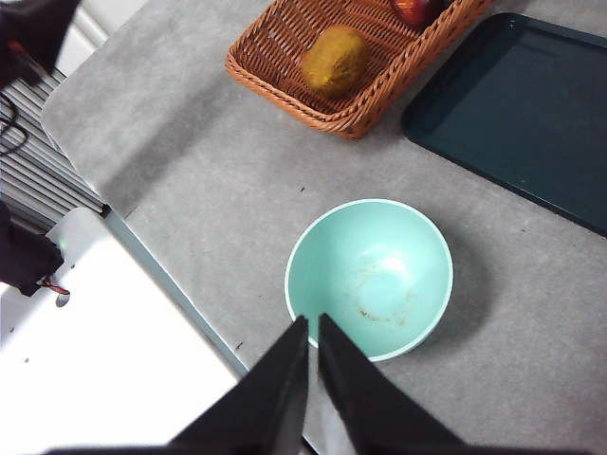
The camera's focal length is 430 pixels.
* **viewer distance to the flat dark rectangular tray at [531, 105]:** 36.8cm
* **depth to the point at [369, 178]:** 39.9cm
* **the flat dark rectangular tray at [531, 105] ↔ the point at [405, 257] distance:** 17.2cm
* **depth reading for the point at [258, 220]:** 42.2cm
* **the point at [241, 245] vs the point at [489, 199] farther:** The point at [241, 245]
